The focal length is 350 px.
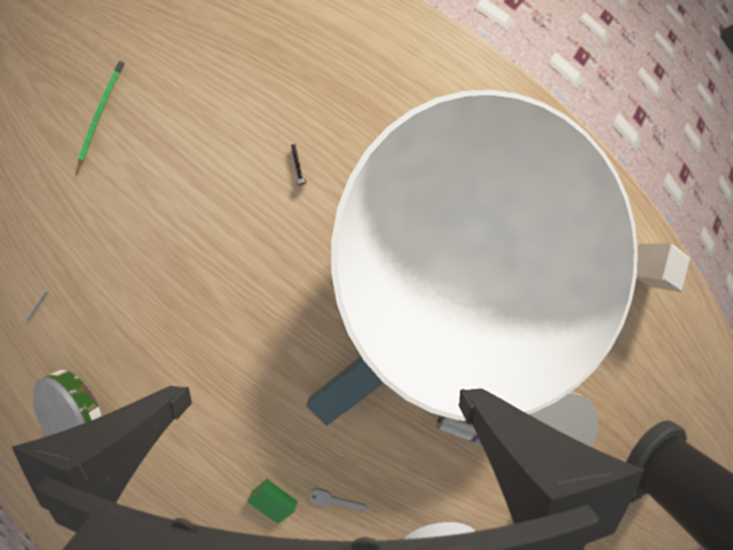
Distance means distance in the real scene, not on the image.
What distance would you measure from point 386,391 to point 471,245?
0.411 feet

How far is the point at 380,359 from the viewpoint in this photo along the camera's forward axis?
0.190 meters

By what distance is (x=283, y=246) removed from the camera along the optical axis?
24.7cm

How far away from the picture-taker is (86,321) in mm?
252

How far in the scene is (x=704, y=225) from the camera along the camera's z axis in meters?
1.148

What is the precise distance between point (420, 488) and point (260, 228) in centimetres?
25.3

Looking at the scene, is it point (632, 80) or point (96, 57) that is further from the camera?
point (632, 80)

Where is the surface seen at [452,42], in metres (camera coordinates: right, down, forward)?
(0.069, -0.186, 0.234)

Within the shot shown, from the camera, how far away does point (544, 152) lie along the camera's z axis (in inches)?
7.91

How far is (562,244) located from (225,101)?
0.278 meters

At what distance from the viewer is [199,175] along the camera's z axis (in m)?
0.243

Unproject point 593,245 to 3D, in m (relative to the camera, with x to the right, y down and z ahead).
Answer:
(0.156, -0.020, 0.206)

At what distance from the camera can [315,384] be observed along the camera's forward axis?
25.6 cm

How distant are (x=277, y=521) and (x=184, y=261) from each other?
0.237 metres

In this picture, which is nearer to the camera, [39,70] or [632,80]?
[39,70]

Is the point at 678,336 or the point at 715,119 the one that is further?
the point at 715,119

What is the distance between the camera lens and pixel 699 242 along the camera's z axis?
3.791 ft

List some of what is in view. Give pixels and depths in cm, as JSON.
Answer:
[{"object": "bowl", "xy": [483, 252], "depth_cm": 24.4}, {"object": "block", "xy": [344, 391], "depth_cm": 23.9}, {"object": "battery", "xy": [457, 429], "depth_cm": 24.5}, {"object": "key", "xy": [328, 497], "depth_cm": 26.2}, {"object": "bolt", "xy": [298, 167], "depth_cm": 23.8}, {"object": "pencil", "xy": [99, 114], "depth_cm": 23.2}]
